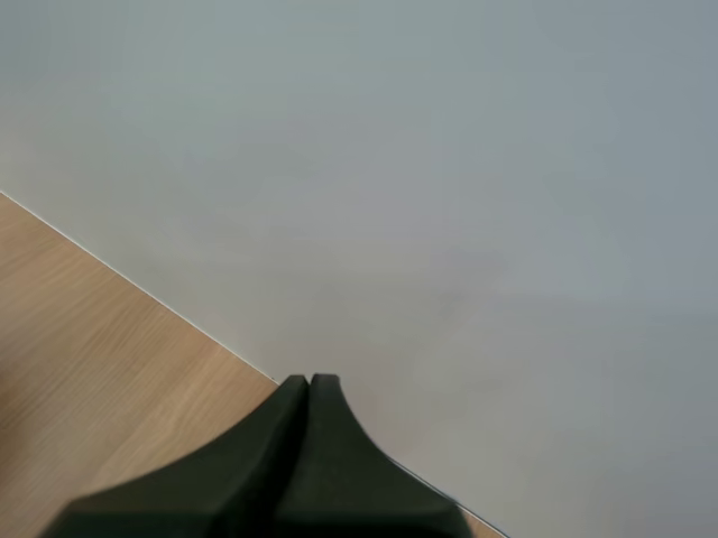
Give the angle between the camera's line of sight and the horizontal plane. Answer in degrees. approx. 51°
